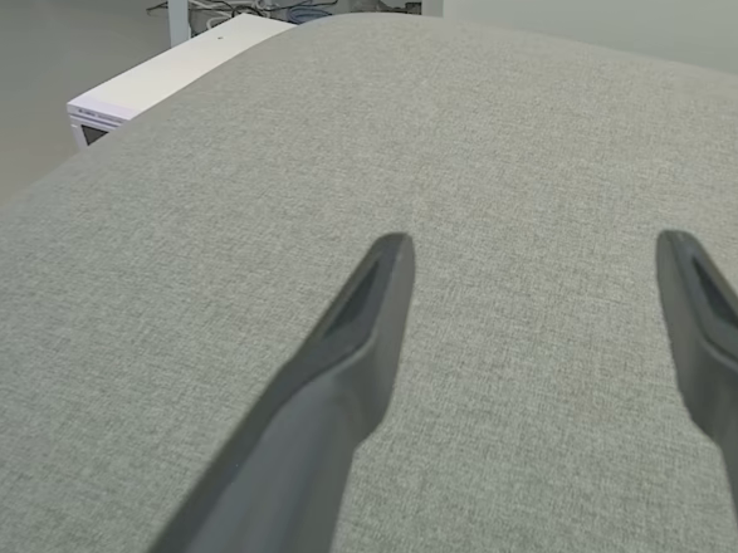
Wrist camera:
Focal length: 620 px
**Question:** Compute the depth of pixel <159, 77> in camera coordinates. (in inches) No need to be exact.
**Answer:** 33in

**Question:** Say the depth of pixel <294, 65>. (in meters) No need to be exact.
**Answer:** 0.43m

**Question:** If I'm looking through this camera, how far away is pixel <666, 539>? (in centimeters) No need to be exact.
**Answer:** 18cm

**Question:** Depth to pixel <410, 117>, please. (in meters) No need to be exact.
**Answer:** 0.35m

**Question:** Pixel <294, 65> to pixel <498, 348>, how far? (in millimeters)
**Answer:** 279mm

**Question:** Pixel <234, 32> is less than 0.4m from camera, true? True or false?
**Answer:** false

